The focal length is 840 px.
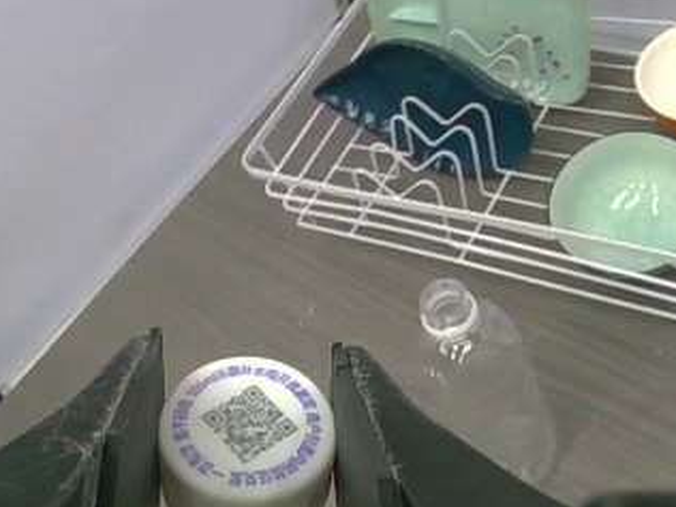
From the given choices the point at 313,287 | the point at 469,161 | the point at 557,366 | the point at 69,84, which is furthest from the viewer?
the point at 69,84

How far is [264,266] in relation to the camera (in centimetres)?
82.2

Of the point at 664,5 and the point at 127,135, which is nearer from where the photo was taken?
the point at 664,5

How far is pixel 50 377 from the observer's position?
33.16 inches

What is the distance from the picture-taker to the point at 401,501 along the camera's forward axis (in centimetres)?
7.8

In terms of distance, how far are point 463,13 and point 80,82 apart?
398mm

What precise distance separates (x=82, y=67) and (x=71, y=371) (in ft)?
1.040

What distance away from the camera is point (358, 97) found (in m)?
0.771

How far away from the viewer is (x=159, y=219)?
925mm

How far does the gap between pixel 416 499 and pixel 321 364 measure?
65.7 centimetres

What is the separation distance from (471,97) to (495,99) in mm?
23

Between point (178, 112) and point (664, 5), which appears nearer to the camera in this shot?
point (664, 5)

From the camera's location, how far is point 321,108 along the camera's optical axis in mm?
926

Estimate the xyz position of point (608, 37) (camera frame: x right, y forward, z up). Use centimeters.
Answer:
(25.2, 80.4, 20.2)

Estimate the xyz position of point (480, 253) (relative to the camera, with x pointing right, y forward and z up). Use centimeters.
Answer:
(12.1, 73.3, 0.0)

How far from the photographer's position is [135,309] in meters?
0.855

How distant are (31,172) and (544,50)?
1.728ft

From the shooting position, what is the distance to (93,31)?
856 mm

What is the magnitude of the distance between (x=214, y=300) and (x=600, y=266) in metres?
0.380

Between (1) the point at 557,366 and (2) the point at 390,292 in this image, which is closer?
(1) the point at 557,366

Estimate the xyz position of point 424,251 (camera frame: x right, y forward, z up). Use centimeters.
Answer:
(7.6, 75.4, 0.2)

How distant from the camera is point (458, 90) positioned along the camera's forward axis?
0.710 m

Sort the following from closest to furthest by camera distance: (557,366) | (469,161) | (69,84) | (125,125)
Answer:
1. (557,366)
2. (469,161)
3. (69,84)
4. (125,125)
